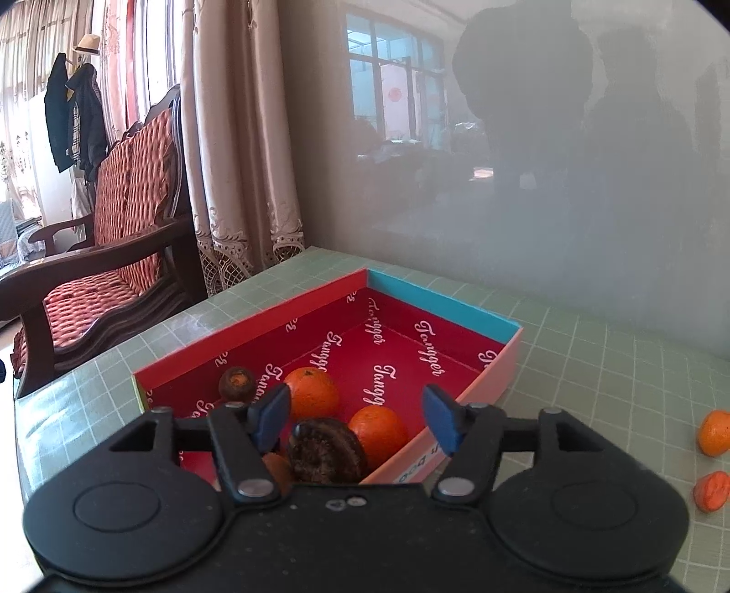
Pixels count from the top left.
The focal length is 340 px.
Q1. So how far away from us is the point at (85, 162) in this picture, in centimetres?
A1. I'd say 141.2 centimetres.

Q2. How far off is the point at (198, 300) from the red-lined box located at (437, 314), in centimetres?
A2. That's roughly 62.5 centimetres.

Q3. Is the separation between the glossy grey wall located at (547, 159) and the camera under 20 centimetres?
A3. no

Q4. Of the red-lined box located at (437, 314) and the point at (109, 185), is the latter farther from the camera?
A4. yes

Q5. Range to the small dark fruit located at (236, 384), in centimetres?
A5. I'd say 24.3 centimetres.

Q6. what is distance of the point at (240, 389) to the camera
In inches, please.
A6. Somewhere near 9.5 inches.

